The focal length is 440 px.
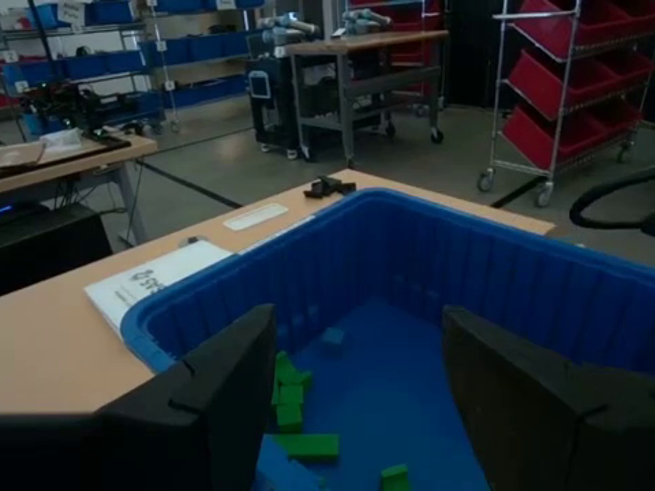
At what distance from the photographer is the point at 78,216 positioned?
171.6 cm

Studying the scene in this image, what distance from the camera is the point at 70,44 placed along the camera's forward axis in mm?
4839

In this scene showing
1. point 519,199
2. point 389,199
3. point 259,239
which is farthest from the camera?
point 519,199

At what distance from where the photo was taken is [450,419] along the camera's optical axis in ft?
1.830

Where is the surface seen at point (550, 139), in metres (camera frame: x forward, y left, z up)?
(3.006, -1.517, 0.719)

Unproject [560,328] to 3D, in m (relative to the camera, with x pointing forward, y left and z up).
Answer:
(0.569, -0.301, -0.107)

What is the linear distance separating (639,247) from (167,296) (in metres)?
2.677

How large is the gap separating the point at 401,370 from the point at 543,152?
9.546 ft

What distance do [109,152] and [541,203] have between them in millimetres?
2533

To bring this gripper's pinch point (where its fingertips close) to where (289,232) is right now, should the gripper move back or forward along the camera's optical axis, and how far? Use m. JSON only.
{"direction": "forward", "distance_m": 0.468}

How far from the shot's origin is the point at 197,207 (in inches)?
128.17

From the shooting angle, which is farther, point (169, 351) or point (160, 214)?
point (160, 214)

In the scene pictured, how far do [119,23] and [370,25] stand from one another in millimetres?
2721

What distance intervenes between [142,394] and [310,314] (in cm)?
60.3

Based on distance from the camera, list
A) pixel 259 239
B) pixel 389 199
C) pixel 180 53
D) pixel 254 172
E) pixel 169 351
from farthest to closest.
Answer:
1. pixel 180 53
2. pixel 254 172
3. pixel 259 239
4. pixel 389 199
5. pixel 169 351

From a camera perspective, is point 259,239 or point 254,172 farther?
point 254,172

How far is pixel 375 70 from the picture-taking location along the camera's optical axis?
3807 millimetres

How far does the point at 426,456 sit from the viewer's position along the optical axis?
515 millimetres

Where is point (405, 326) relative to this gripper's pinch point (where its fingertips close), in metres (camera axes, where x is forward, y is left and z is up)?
(0.605, -0.117, -0.111)

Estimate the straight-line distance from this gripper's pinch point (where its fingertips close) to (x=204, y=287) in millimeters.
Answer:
412

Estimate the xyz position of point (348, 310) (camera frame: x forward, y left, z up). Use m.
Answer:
(0.738, -0.035, -0.108)

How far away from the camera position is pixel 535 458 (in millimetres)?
70

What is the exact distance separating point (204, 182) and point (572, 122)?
2892 mm

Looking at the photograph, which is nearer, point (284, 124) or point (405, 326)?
point (405, 326)

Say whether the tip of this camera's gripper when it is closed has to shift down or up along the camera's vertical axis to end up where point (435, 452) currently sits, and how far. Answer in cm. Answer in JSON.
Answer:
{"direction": "down", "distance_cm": 22.4}

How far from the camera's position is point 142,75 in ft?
17.300

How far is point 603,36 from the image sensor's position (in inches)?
122.00
